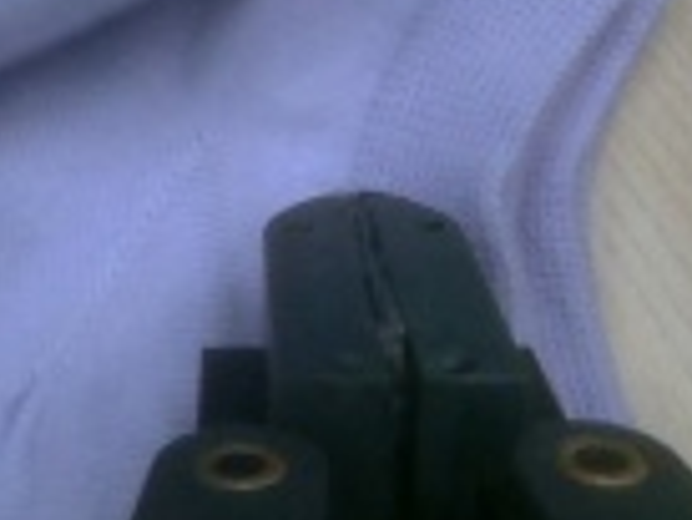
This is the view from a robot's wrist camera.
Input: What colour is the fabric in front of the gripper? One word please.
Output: Lavender
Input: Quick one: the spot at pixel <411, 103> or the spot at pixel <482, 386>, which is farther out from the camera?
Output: The spot at pixel <411, 103>
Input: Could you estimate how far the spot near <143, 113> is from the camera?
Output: 11 centimetres
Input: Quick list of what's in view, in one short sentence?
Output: I can see a piece of knit fabric, the gripper's dark fingers and a pale surface at the right.
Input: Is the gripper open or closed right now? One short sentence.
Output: The gripper looks closed, with its two fingers together.
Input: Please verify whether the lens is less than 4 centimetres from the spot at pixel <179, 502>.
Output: Nope
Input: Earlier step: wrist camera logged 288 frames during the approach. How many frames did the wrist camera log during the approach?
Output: 288 frames
